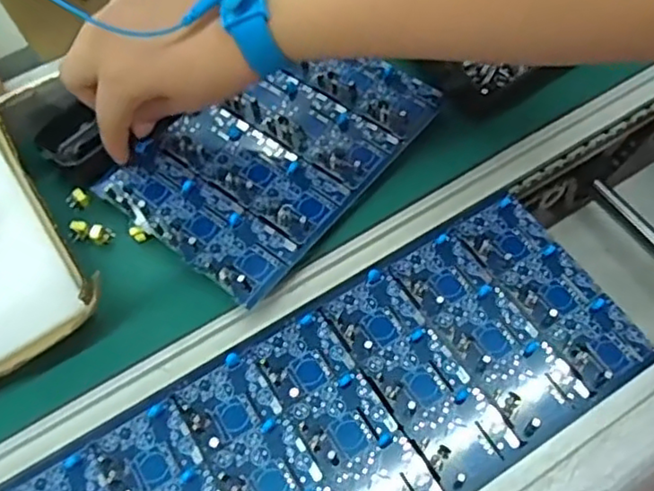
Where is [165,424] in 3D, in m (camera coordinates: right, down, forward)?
(-0.090, 0.100, 0.357)

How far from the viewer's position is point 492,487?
323mm

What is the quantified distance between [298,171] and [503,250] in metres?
0.14

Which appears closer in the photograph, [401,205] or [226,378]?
[226,378]

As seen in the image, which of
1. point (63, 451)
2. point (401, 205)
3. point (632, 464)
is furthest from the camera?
point (401, 205)

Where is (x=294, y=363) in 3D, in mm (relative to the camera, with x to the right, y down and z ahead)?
(-19, 68, 369)

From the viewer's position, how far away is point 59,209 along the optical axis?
1.375 feet

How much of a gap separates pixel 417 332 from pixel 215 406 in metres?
0.12

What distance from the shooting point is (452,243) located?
1.310 feet

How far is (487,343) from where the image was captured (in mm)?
367

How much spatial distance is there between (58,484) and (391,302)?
20.9 cm

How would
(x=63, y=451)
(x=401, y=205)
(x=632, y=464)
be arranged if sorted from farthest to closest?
(x=401, y=205)
(x=63, y=451)
(x=632, y=464)

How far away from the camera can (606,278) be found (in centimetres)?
49.9

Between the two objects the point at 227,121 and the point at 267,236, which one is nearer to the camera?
the point at 267,236

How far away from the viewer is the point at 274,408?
357 mm

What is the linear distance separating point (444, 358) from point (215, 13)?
222mm

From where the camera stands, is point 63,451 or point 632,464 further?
point 63,451

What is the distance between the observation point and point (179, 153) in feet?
1.35

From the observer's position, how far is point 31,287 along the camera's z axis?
0.36m

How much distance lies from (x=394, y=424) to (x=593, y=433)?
104mm

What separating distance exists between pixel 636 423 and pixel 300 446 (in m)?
0.18

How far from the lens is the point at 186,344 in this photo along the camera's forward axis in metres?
0.37

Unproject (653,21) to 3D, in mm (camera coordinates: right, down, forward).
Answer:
(142, -97, 276)
